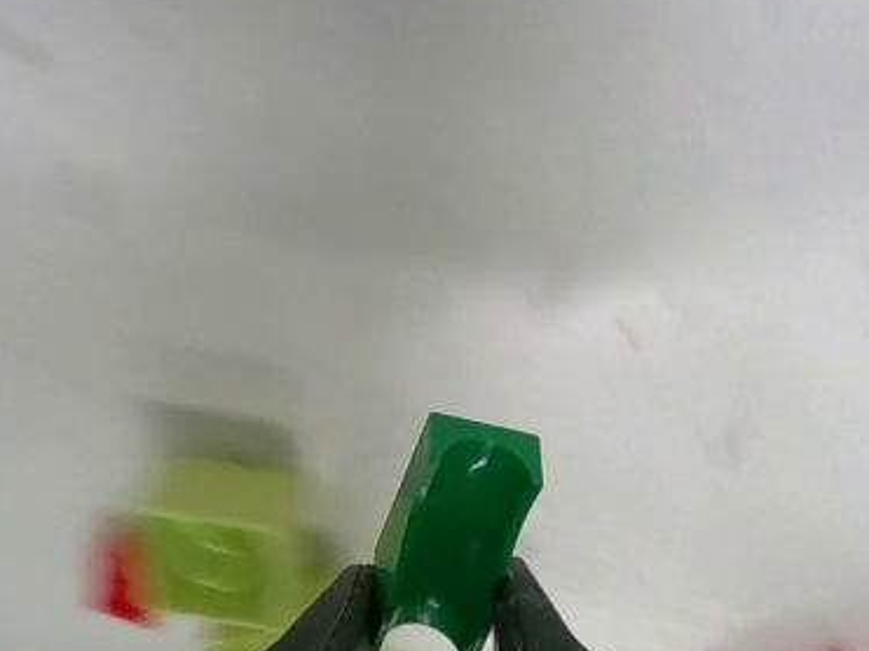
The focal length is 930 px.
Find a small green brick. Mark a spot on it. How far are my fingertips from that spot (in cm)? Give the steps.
Where the fingertips would meet: pixel (438, 580), depth ~ 14.9 cm
Small green brick: pixel (219, 518), depth ~ 18.6 cm
Ahead = object depth - fingertip depth = 18.6 - 14.9 = 3.7 cm
Right of the fingertips ~ -4.5 cm
Down from the fingertips ~ -0.8 cm
Distance = sqrt(ahead**2 + right**2 + down**2) = sqrt(3.7**2 + (-4.5)**2 + (-0.8)**2) = 5.9 cm
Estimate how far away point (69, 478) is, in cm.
21.3
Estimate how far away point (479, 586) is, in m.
0.136
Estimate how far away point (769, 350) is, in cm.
17.6
